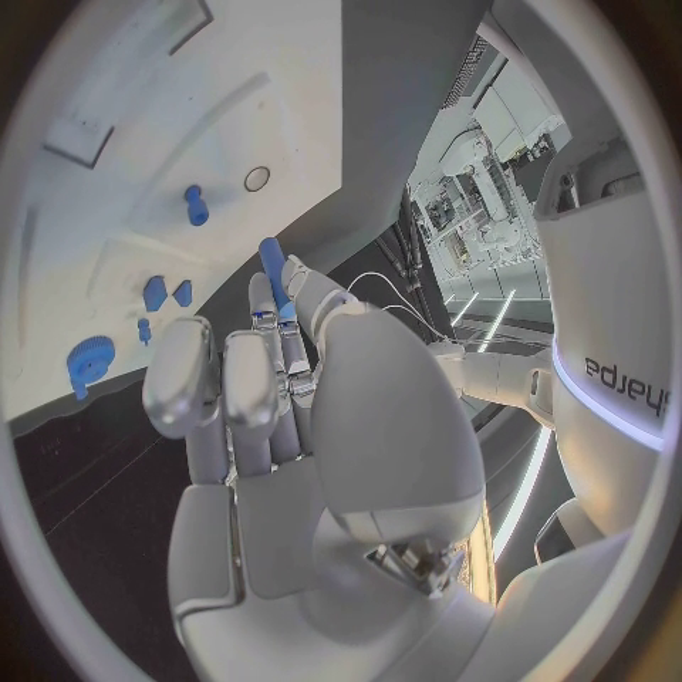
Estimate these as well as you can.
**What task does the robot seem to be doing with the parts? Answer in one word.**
Assembly

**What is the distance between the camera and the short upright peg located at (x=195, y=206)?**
9.2 cm

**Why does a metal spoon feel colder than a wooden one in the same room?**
Metal conducts heat away from your hand faster than wood does.

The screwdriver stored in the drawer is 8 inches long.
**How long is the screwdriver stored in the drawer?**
8 inches

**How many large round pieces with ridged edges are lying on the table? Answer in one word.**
One

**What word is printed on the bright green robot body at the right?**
The robot body at the right is pale grey or white, not green, and the word on it looks like "sharpa".

